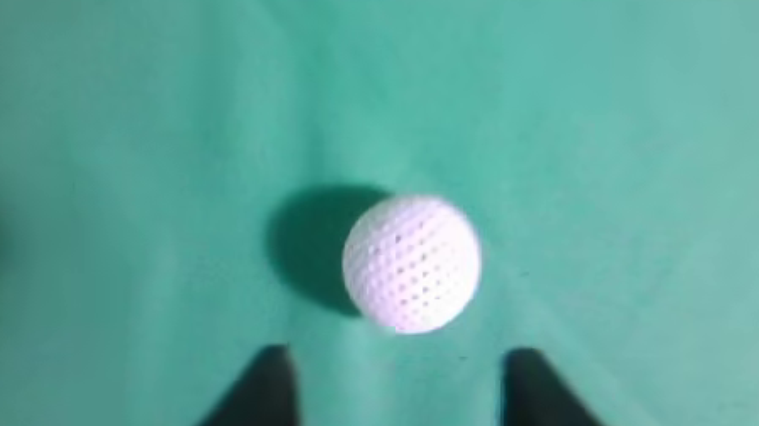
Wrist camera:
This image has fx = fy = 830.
<question>Tell me the width of the ball in the real world. [cm] Reply in plain English.</question>
<answer>From the image, the width of the ball is estimated at 4.3 cm.</answer>
<question>distance from camera to the ball? [cm] Reply in plain English.</question>
<answer>In this image, the depth of the ball is roughly 24.5 cm.</answer>
